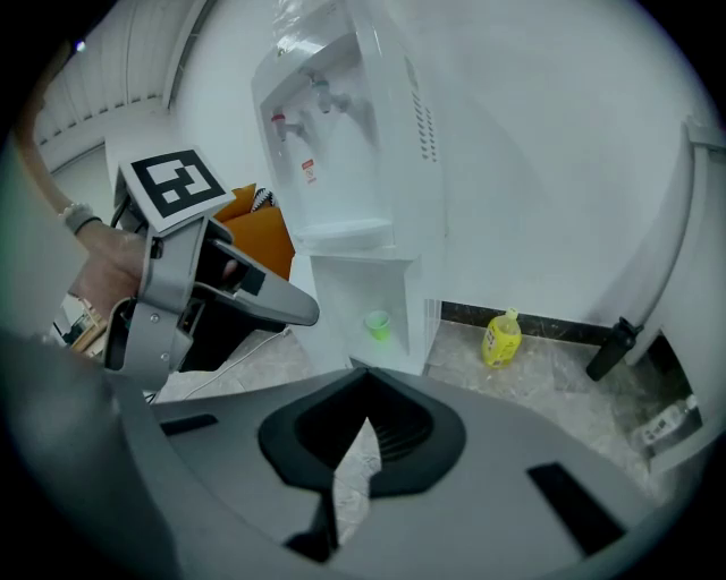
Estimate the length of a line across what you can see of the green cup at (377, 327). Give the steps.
Actual size ~ 8.8 cm
Edge pixels: (377, 310), (377, 339)
Size in pixels = 339 - 310 = 29 px
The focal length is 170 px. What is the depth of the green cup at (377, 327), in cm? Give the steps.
Depth = focal length * actual size / size in pixels = 170 * 8.8 / 29 = 51.6 cm
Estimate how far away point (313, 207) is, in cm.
33.0
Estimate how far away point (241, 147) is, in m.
0.67
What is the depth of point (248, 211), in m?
0.70
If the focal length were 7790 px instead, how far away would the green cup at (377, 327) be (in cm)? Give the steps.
Depth = focal length * actual size / size in pixels = 7790 * 8.8 / 29 = 2363.9 cm
